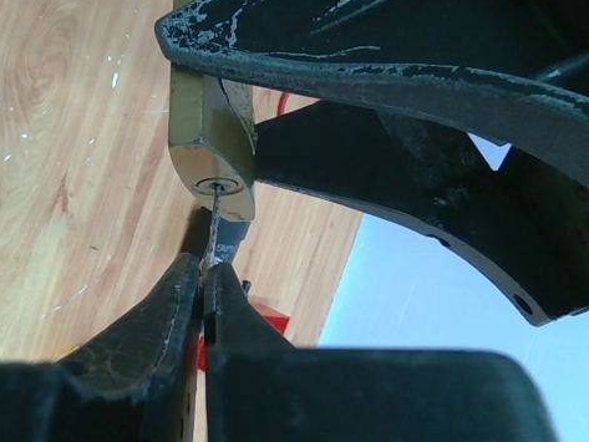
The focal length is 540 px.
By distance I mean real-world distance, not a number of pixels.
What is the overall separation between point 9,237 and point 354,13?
0.231 m

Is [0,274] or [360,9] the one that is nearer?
[360,9]

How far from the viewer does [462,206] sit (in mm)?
180

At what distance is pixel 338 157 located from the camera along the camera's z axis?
0.187 m

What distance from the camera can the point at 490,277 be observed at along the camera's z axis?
18.4 centimetres

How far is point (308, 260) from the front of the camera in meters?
0.632

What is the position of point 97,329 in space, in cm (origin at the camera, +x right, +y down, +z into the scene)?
(-13.4, 7.4, 35.3)

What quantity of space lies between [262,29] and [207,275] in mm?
59

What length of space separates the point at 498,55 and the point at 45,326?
0.295 m

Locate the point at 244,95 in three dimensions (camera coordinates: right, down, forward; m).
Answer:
(-0.015, -0.037, 0.158)

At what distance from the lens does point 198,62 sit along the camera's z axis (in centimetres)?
12.5

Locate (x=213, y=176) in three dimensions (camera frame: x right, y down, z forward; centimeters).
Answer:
(-2.3, -1.2, 14.6)

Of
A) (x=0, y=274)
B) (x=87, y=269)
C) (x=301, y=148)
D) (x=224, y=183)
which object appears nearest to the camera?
(x=224, y=183)

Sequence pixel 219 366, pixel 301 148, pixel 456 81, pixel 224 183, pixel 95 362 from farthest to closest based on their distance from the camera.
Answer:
pixel 301 148 > pixel 224 183 > pixel 456 81 > pixel 95 362 > pixel 219 366

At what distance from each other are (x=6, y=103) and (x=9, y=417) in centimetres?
25.8

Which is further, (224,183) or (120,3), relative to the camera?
(120,3)

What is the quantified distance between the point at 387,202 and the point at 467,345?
56.2 centimetres

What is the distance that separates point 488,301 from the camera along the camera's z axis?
0.689m

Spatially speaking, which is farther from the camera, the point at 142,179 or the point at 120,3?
the point at 142,179

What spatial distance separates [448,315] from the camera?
70.4cm

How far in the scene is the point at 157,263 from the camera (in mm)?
388

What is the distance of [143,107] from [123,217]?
0.073 meters

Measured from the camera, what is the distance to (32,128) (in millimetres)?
262
